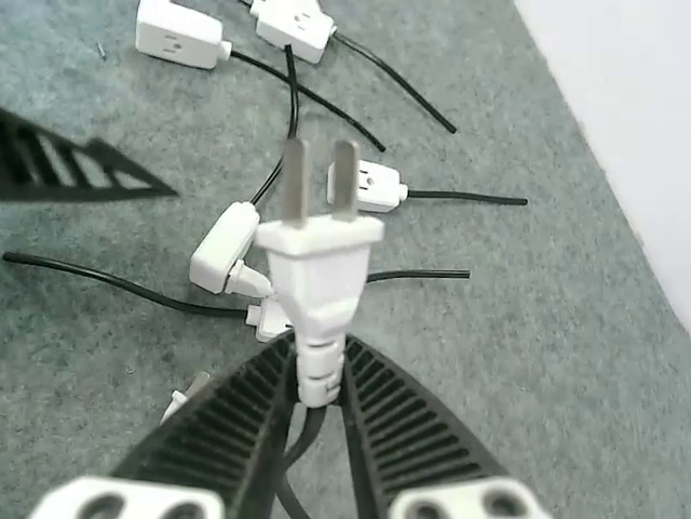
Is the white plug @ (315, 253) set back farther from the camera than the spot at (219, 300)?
nope
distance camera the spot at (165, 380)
approx. 27.2 cm
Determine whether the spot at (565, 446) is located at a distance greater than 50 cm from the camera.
nope
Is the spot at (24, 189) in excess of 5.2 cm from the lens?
yep
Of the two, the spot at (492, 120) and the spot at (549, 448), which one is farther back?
the spot at (492, 120)
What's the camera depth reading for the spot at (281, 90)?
approx. 35.0 cm
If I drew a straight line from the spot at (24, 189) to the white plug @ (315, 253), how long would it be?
approx. 4.8 cm
